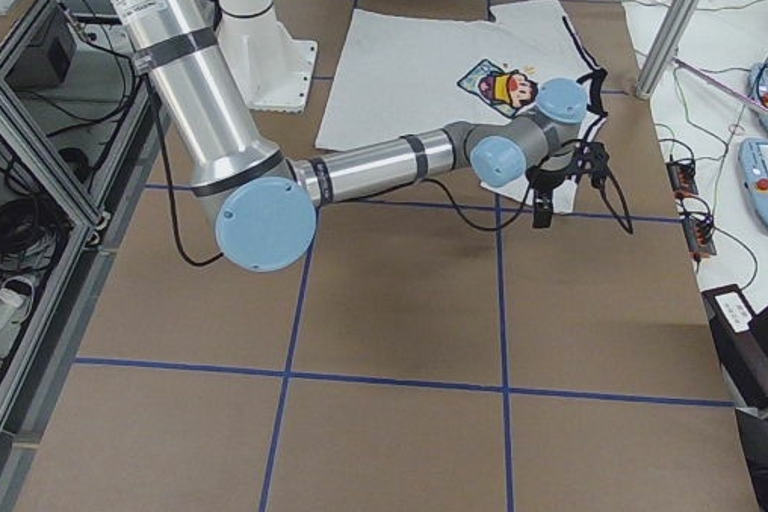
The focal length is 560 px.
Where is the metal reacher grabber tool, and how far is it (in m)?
(743, 97), 1.559 m
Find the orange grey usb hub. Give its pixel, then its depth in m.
(682, 177), 1.379 m
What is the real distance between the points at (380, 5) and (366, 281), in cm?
94.1
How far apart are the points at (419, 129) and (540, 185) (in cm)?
46.6
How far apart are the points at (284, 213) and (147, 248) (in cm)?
66.2
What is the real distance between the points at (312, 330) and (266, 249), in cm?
45.7
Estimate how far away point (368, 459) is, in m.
0.938
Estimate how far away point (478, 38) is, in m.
1.577
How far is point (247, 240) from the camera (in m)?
0.640
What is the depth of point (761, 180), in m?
1.364
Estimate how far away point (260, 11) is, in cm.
127.7
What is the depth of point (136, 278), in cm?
113.2
